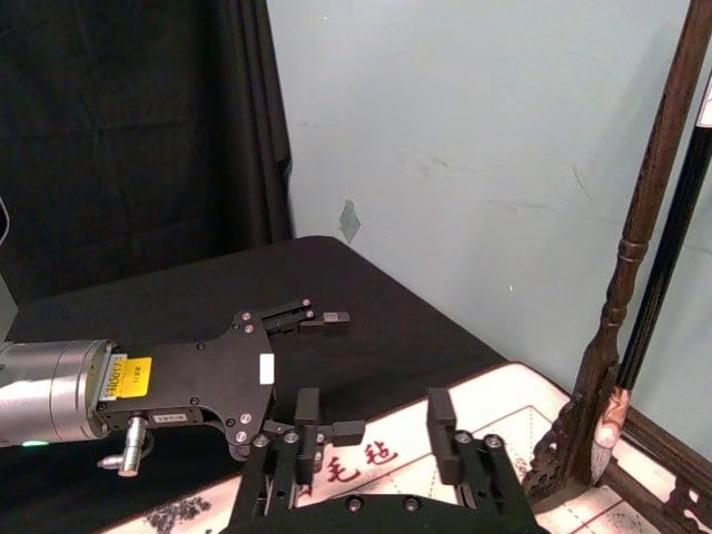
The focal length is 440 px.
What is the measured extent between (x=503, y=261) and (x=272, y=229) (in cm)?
53.7

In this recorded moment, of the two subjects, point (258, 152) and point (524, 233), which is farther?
point (258, 152)

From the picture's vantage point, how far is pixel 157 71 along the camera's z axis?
0.73 metres

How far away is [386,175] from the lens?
58.1 cm

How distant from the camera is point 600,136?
0.33 metres

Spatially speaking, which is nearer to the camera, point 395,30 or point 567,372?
point 567,372

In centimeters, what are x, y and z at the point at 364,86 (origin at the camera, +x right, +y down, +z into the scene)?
(1.4, -23.8, 57.5)

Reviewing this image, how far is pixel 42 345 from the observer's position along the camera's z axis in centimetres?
24.1

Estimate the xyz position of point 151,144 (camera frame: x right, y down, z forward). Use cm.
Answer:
(-35.1, -21.5, 75.9)

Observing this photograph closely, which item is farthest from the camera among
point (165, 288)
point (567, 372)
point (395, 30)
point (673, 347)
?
point (165, 288)

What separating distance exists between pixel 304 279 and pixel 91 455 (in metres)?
0.33

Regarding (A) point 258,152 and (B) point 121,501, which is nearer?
(B) point 121,501

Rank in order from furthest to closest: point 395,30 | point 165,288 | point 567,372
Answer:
point 165,288
point 395,30
point 567,372

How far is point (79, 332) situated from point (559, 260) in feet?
1.78

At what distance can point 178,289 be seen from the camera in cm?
61.4

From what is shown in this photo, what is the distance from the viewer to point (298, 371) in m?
0.45

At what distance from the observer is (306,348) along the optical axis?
479 millimetres

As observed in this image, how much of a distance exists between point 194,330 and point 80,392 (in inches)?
11.93

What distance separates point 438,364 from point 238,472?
0.708ft

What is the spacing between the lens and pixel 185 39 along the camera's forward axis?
0.74m

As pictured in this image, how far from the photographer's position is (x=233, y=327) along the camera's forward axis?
27.2cm

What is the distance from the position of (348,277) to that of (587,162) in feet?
1.17

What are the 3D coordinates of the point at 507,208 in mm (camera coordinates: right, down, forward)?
(148, -56, 419)
